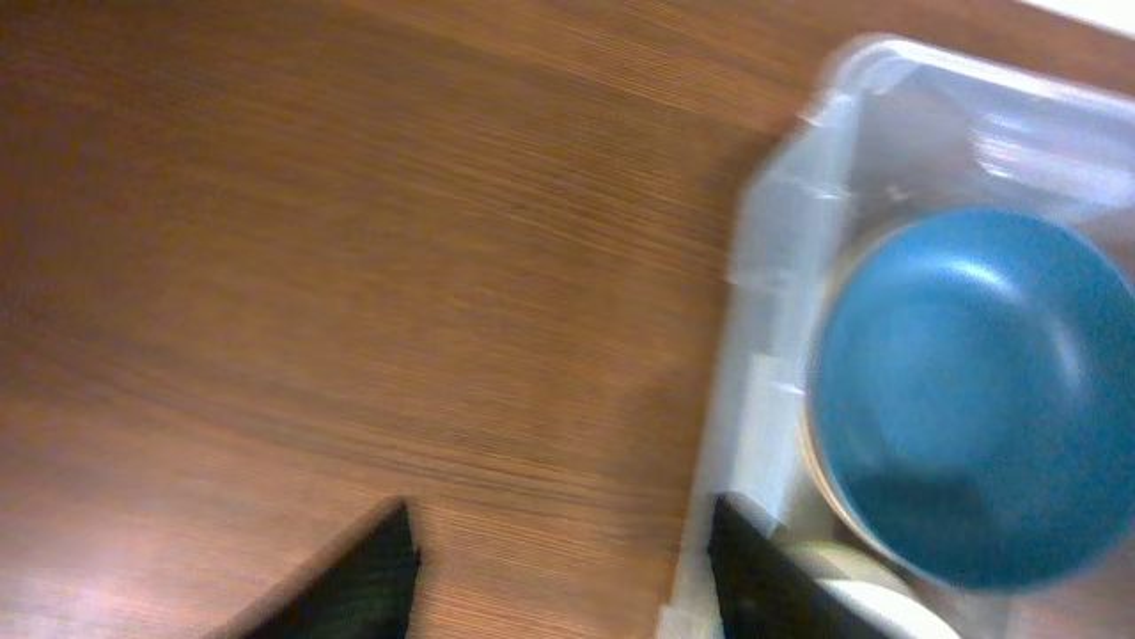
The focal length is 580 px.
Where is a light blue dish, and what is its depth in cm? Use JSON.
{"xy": [970, 384], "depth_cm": 35.6}
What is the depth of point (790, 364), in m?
0.24
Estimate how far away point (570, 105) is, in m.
0.37
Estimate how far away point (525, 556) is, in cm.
35.0
